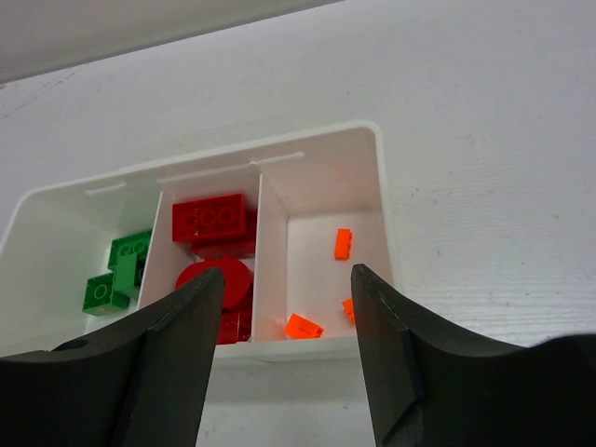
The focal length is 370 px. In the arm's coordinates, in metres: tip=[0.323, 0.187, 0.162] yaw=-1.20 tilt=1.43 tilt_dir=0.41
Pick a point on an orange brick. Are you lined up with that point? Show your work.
Orange brick: at (345, 235)
Where the gripper would land if it went straight down: (350, 349)
Gap right in the picture ≈ 0.005 m
Gap up in the picture ≈ 0.085 m
Picture right, in the arm's axes = (cos(yaw), sin(yaw)) = (cos(-1.20), sin(-1.20)) = (0.362, -0.932)
Picture up, in the arm's axes = (-sin(yaw), cos(yaw)) = (0.932, 0.362)
Move = gap right × picture right + gap up × picture up = 0.005 × (0.362, -0.932) + 0.085 × (0.932, 0.362) = (0.081, 0.026) m
Goal = tip + move = (0.323, 0.187) + (0.081, 0.026) = (0.404, 0.213) m
Distance to move = √(0.081² + 0.026²) = 0.085 m
Lined up (within 0.02 m)? 0.085 ≥ 0.02, so no
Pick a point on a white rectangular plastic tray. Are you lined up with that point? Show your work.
White rectangular plastic tray: at (315, 182)
Where the gripper would land if it went straight down: (350, 349)
Gap right in the picture ≈ -0.008 m
Gap up in the picture ≈ 0.115 m
Picture right, in the arm's axes = (cos(yaw), sin(yaw)) = (cos(-1.20), sin(-1.20)) = (0.362, -0.932)
Picture up, in the arm's axes = (-sin(yaw), cos(yaw)) = (0.932, 0.362)
Move = gap right × picture right + gap up × picture up = -0.008 × (0.362, -0.932) + 0.115 × (0.932, 0.362) = (0.104, 0.049) m
Goal = tip + move = (0.323, 0.187) + (0.104, 0.049) = (0.427, 0.236) m
Distance to move = √(0.104² + 0.049²) = 0.115 m
Lined up (within 0.02 m)? 0.115 ≥ 0.02, so no
